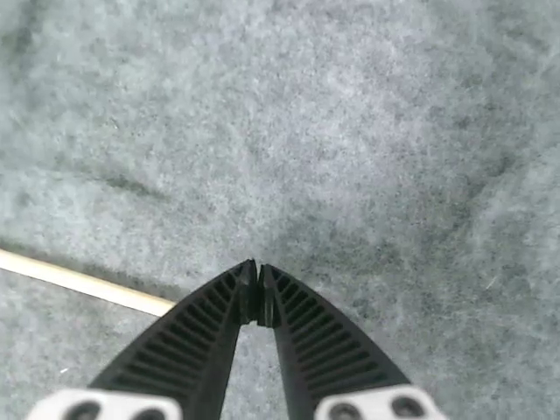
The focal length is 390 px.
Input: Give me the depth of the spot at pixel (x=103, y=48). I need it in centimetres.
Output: 13.6 cm
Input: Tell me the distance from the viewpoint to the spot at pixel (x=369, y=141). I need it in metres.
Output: 0.139 m
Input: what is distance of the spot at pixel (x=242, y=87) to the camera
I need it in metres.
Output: 0.138 m
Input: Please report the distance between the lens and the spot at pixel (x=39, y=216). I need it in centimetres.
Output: 13.6 cm
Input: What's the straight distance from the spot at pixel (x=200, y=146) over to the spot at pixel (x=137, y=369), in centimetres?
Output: 7.9 cm
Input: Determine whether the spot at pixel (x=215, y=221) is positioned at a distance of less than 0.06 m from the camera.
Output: no
